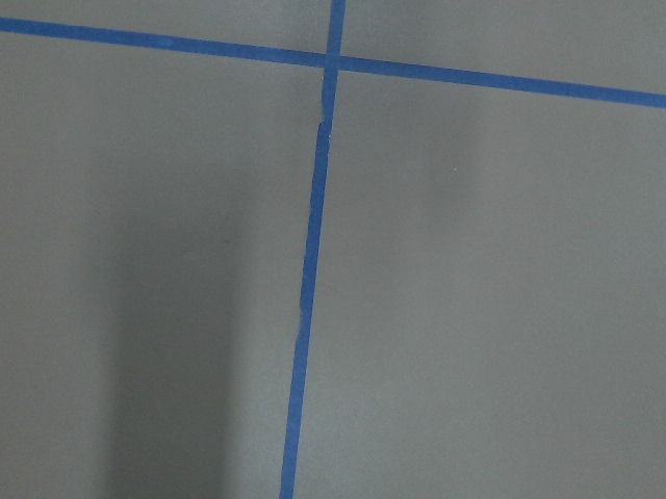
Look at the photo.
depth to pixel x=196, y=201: 35 cm
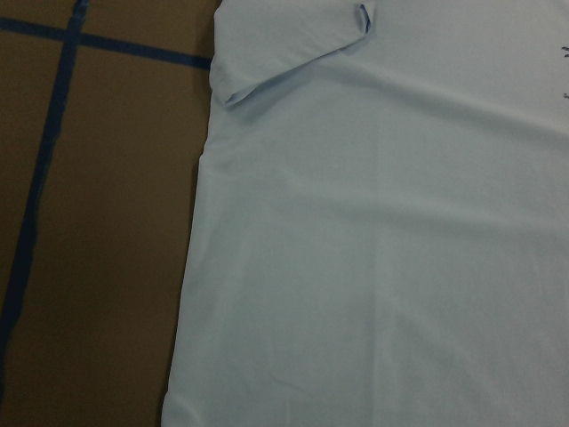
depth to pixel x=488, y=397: 30 cm
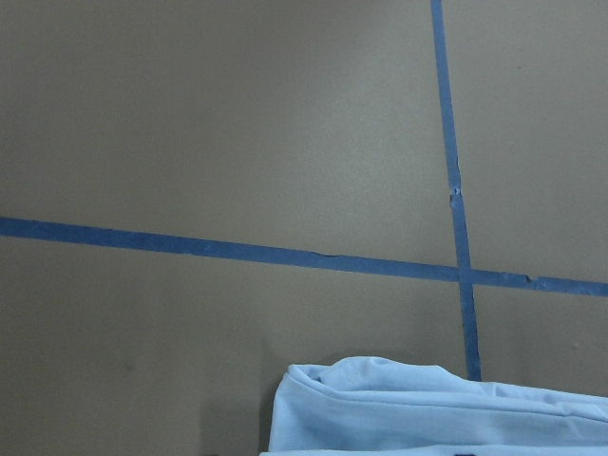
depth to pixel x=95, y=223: 24 cm
